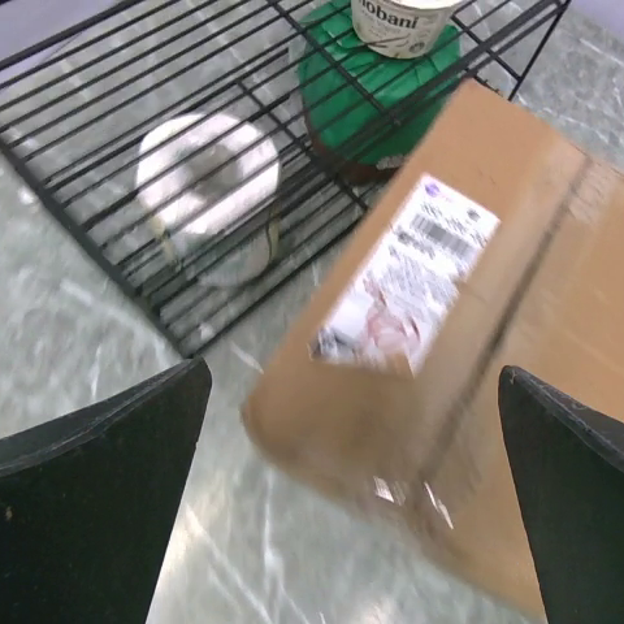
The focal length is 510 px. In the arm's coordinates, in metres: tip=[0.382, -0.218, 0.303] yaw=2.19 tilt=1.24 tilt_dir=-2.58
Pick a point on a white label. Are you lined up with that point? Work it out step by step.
White label: pixel (389, 315)
Spot straight below the gripper: (323, 424)
Error right in the picture ≈ 0.031 m
Error up in the picture ≈ 0.056 m
Picture right, in the arm's axes = (cos(yaw), sin(yaw)) = (cos(2.19), sin(2.19)) = (-0.580, 0.814)
Picture up, in the arm's axes = (-sin(yaw), cos(yaw)) = (-0.814, -0.580)
Move = error right × picture right + error up × picture up = 0.031 × (-0.580, 0.814) + 0.056 × (-0.814, -0.580) = (-0.064, -0.007) m
New position = tip + move = (0.382, -0.218) + (-0.064, -0.007) = (0.318, -0.225) m
Distance to move = √((-0.064)² + (-0.007)²) = 0.064 m
Lined up (within 0.02 m)? 0.064 ≥ 0.02, so no
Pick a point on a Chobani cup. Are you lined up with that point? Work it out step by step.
Chobani cup: pixel (401, 29)
Spot straight below the gripper: (323, 424)
Error right in the picture ≈ 0.041 m
Error up in the picture ≈ 0.264 m
Picture right, in the arm's axes = (cos(yaw), sin(yaw)) = (cos(2.19), sin(2.19)) = (-0.580, 0.814)
Picture up, in the arm's axes = (-sin(yaw), cos(yaw)) = (-0.814, -0.580)
Move = error right × picture right + error up × picture up = 0.041 × (-0.580, 0.814) + 0.264 × (-0.814, -0.580) = (-0.239, -0.120) m
New position = tip + move = (0.382, -0.218) + (-0.239, -0.120) = (0.143, -0.338) m
Distance to move = √((-0.239)² + (-0.120)²) = 0.267 m
Lined up (within 0.02 m)? 0.267 ≥ 0.02, so no
